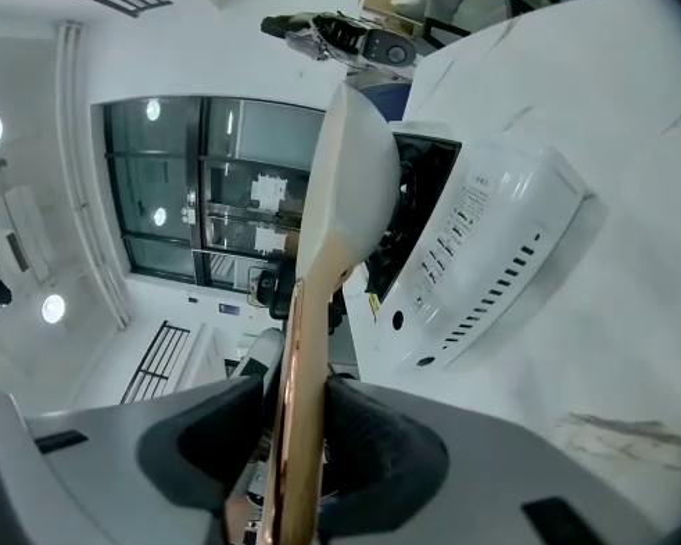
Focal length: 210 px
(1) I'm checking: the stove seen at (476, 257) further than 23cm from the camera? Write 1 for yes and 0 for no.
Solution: 0
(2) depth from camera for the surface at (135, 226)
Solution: 281cm
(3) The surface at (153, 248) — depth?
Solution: 317cm
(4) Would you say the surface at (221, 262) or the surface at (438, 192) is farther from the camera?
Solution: the surface at (221, 262)
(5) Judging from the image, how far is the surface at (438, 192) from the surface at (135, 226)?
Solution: 483cm
